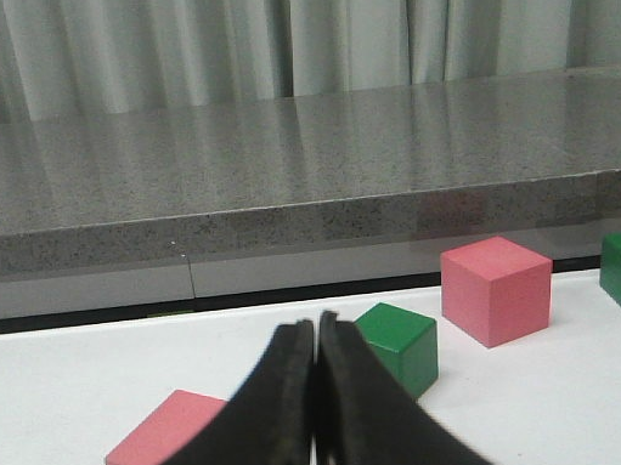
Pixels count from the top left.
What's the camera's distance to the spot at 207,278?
Roughly 21.8 inches.
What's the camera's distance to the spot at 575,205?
Roughly 21.0 inches.
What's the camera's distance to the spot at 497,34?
Roughly 44.6 inches.
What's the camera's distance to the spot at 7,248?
Roughly 20.9 inches.
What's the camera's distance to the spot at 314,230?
Roughly 21.1 inches.
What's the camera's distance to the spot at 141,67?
Roughly 43.9 inches.
